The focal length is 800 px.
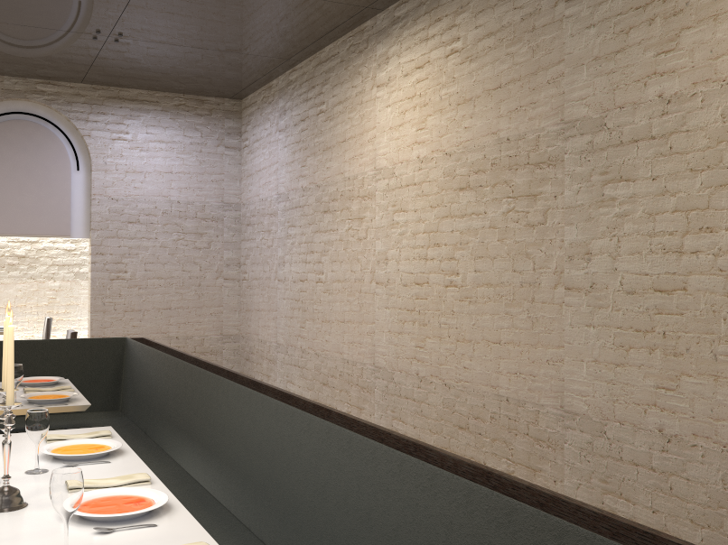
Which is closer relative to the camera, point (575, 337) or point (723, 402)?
point (723, 402)

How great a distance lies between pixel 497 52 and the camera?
559 cm

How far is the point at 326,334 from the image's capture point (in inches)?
323

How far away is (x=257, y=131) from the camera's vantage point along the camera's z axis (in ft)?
33.5

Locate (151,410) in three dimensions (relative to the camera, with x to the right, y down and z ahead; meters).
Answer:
(-1.38, 0.89, 5.17)

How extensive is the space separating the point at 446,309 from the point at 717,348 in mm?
2468

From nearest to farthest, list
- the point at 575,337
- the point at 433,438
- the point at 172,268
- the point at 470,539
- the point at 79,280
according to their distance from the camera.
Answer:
the point at 470,539
the point at 575,337
the point at 433,438
the point at 172,268
the point at 79,280

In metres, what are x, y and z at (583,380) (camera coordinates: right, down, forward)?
(1.31, 0.64, 4.80)

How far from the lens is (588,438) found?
15.6ft

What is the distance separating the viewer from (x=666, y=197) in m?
4.25

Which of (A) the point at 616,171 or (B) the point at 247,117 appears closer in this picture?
(A) the point at 616,171

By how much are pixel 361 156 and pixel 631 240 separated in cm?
351

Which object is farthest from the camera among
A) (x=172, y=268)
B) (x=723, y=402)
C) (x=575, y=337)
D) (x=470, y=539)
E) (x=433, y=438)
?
(x=172, y=268)

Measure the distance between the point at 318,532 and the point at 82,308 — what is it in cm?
944

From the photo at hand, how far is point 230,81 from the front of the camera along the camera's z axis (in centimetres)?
977

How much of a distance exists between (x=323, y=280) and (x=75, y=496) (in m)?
6.27

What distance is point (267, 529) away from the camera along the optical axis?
3.13 meters

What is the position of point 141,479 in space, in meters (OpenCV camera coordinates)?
(-0.78, 0.72, 2.79)

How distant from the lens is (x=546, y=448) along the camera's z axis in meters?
5.11

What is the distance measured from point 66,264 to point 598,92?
8.63m

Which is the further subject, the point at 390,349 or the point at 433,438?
the point at 390,349

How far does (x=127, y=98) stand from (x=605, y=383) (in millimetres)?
7606

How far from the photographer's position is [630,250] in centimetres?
448
